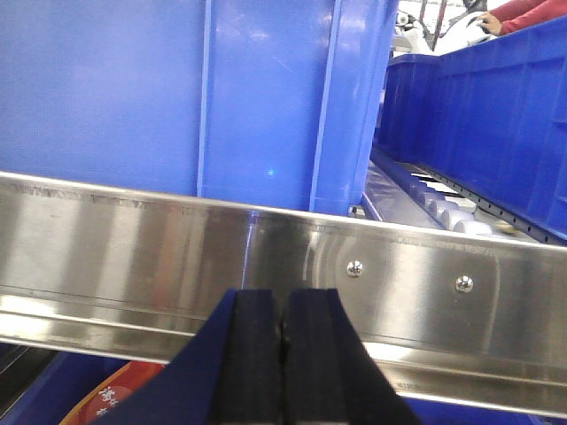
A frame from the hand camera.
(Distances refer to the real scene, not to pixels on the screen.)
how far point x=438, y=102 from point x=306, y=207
approx 16.2 in
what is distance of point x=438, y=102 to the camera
Roughly 23.5 in from the viewpoint.
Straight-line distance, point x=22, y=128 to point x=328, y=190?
Straight line: 7.2 in.
